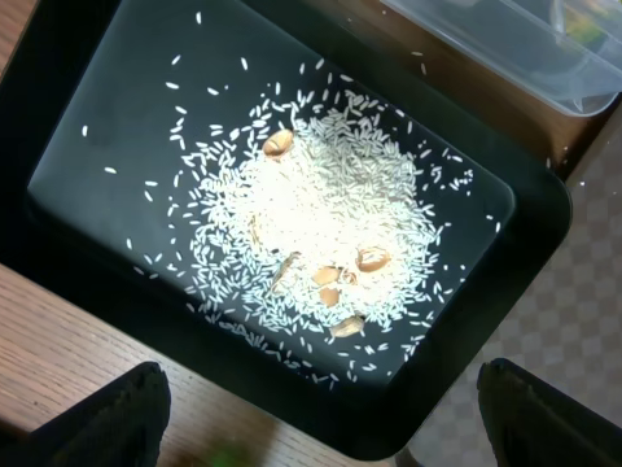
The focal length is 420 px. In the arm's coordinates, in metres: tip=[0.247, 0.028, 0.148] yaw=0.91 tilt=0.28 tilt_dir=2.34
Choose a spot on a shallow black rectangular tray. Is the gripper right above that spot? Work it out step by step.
Shallow black rectangular tray: at (48, 228)
Spot straight below the gripper: (308, 246)
Offset right in the image ≈ -0.152 m
Offset up in the image ≈ 0.010 m
Image right, in the arm's axes = (cos(yaw), sin(yaw)) = (cos(0.91), sin(0.91)) = (0.614, 0.790)
Image up, in the arm's axes = (-sin(yaw), cos(yaw)) = (-0.790, 0.614)
Move = offset right · image right + offset up · image up = -0.152 · (0.614, 0.790) + 0.010 · (-0.790, 0.614) = (-0.101, -0.114) m
New position = tip + move = (0.247, 0.028) + (-0.101, -0.114) = (0.146, -0.086) m
Distance to move = √((-0.101)² + (-0.114)²) = 0.152 m
Lined up (within 0.02 m)? 0.152 ≥ 0.02, so no
